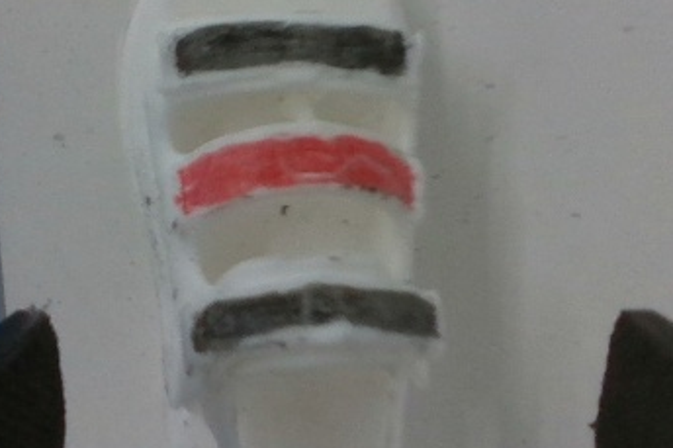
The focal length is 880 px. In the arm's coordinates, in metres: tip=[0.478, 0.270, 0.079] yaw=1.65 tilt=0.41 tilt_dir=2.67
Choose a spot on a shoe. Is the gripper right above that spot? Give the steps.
Shoe: pixel (282, 179)
Spot straight below the gripper: (288, 352)
Offset right in the image ≈ 0.000 m
Offset up in the image ≈ 0.027 m
Image right, in the arm's axes = (cos(yaw), sin(yaw)) = (cos(1.65), sin(1.65)) = (-0.079, 0.997)
Image up, in the arm's axes = (-sin(yaw), cos(yaw)) = (-0.997, -0.079)
Move = offset right × image right + offset up × image up = 0.000 × (-0.079, 0.997) + 0.027 × (-0.997, -0.079) = (-0.027, -0.002) m
Goal = tip + move = (0.478, 0.270) + (-0.027, -0.002) = (0.451, 0.268) m
Distance to move = √((-0.027)² + (-0.002)²) = 0.027 m
Lined up (within 0.02 m)? 0.027 ≥ 0.02, so no
